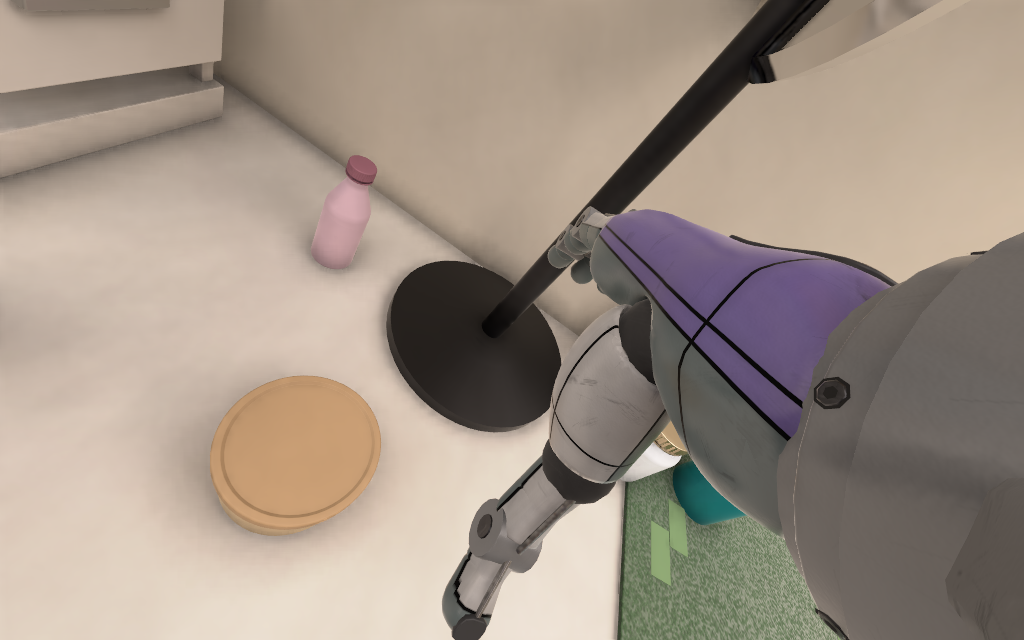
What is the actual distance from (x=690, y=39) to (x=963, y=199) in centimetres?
31.1

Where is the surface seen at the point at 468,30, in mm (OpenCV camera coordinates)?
(-45, -300, 401)

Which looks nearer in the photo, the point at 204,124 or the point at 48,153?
the point at 48,153

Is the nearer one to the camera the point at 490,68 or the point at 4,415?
the point at 4,415

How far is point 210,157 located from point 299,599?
44.9cm

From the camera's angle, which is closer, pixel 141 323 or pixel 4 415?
pixel 4 415

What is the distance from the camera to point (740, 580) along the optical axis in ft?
1.642

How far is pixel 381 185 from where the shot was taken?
543 mm

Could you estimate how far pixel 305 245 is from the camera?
1.422 feet

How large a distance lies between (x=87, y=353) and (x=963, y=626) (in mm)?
424

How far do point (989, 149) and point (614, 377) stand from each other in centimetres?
51.5

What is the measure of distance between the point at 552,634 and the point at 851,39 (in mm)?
453

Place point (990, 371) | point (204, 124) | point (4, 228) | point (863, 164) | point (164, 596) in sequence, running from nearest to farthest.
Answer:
point (990, 371) < point (164, 596) < point (4, 228) < point (863, 164) < point (204, 124)

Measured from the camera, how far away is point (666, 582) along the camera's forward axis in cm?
43.4

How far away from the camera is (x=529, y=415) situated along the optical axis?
0.451 m

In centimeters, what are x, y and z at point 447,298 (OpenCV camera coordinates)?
(-7.9, -2.6, 47.5)

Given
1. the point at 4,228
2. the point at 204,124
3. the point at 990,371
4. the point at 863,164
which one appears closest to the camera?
the point at 990,371

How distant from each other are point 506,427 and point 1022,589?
0.421 meters

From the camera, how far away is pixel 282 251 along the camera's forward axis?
16.28 inches

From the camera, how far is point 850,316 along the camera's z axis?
54mm

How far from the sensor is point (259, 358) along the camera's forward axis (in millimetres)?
341

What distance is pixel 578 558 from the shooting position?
1.315 ft

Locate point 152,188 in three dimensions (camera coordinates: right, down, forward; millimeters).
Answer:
(-347, -127, 375)
